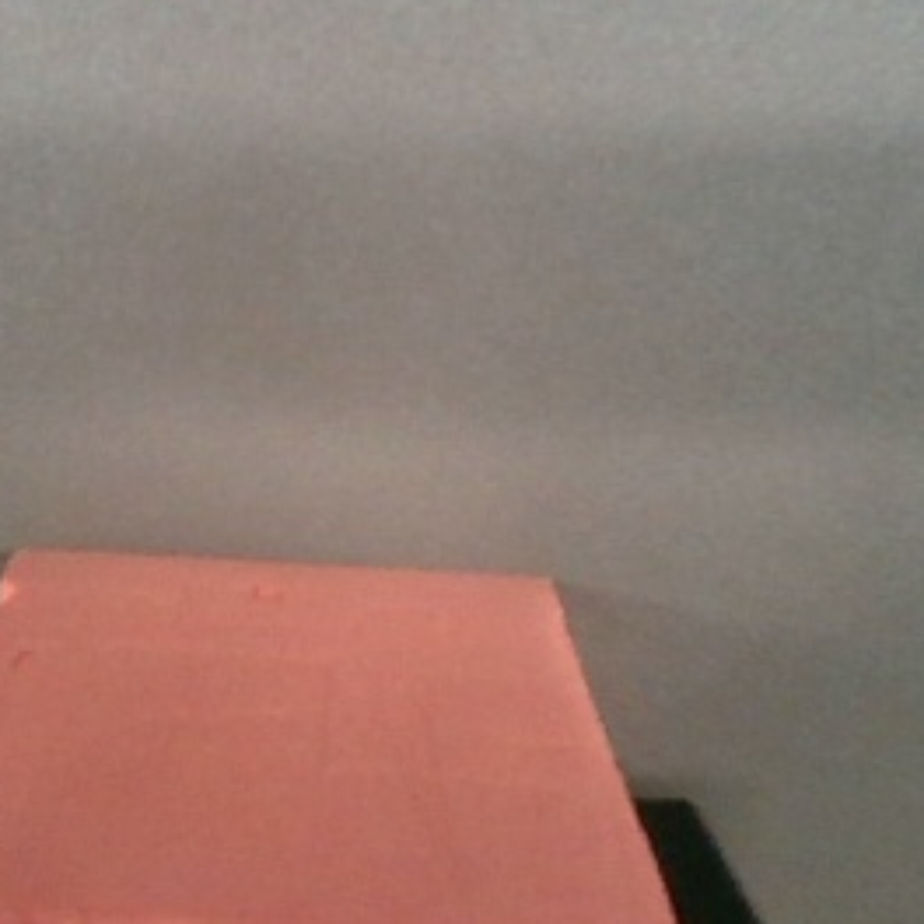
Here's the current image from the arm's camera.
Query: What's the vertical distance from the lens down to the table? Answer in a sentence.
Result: The lens's height over the table is 13.7 cm.
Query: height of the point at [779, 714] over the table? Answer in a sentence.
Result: The point at [779, 714] is 0.0 cm above the table.
